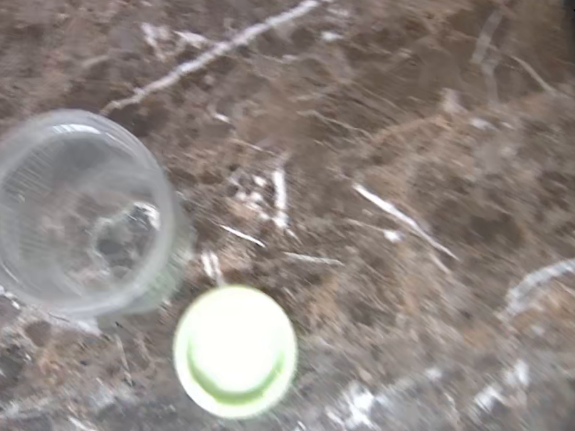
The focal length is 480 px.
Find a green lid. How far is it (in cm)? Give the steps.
Location: (233, 336)
Edges: (173, 352), (296, 352)
Apparent size = 296 - 173 = 123 px
Actual size: about 7.9 cm
Distance from the camera = focal length * actual size / apparent size = 480 * 7.9 / 123 = 30.8 cm
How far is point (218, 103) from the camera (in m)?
0.33
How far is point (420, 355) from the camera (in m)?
0.33
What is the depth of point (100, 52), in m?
0.33
